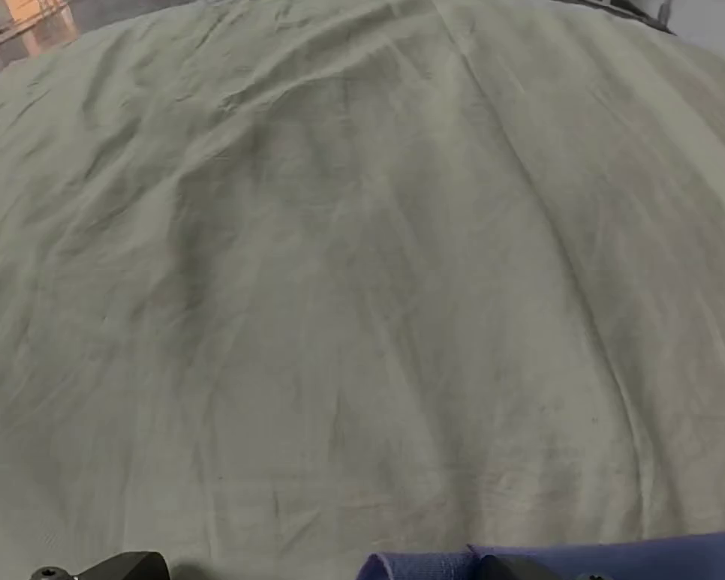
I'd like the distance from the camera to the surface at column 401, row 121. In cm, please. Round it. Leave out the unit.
22

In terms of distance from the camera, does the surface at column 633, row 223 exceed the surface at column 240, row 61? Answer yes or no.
no

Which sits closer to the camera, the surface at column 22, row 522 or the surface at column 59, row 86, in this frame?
surface at column 22, row 522

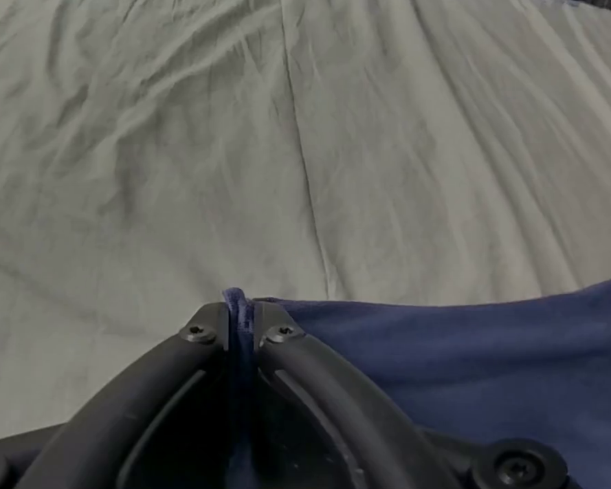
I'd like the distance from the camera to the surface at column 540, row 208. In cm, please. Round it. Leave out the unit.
32

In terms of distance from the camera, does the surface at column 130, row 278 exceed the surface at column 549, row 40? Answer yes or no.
no

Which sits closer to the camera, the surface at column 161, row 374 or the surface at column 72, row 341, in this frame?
surface at column 161, row 374

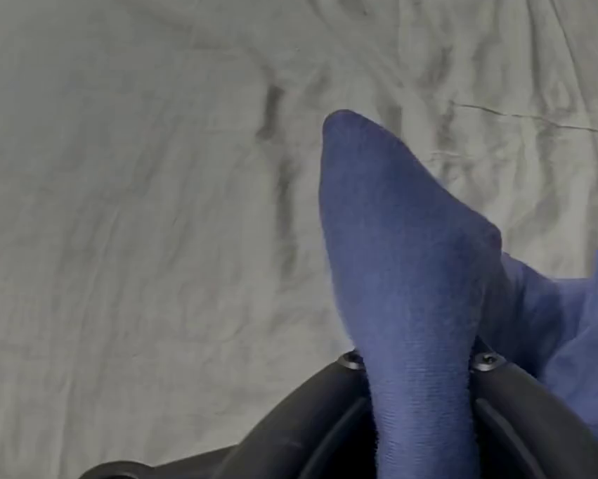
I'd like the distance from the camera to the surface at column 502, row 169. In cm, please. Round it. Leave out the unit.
29

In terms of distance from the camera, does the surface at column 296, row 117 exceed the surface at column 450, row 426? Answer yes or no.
yes

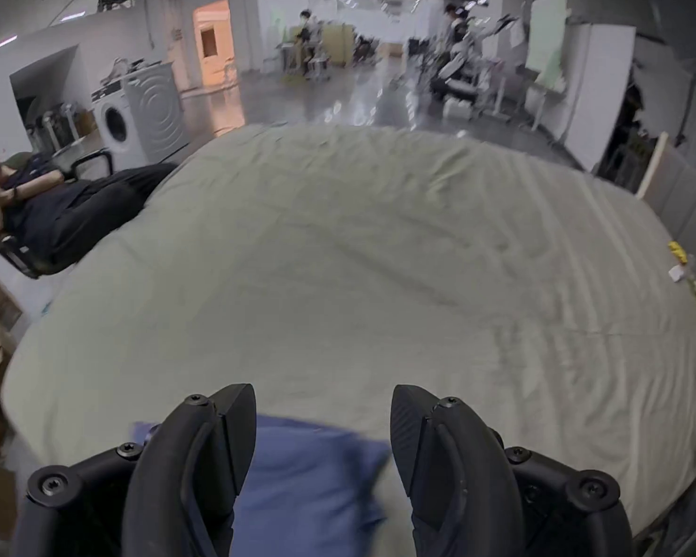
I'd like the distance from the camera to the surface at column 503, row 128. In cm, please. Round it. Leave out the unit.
277

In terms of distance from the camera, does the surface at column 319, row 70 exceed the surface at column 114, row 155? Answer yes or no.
yes

